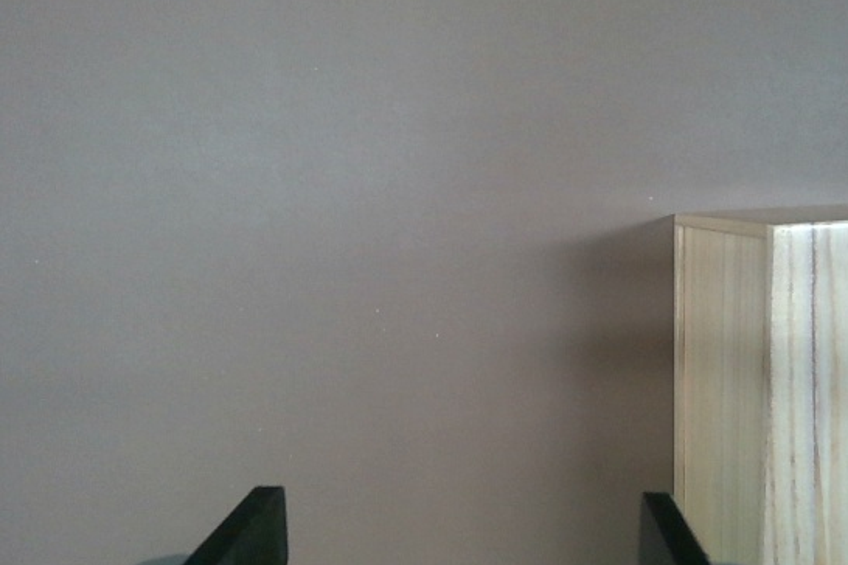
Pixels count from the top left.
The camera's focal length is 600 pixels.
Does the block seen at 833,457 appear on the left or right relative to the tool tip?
right
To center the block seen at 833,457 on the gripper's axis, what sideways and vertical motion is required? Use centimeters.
right by 25.2; down by 7.6
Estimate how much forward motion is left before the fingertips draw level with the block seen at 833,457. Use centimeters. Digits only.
26.7
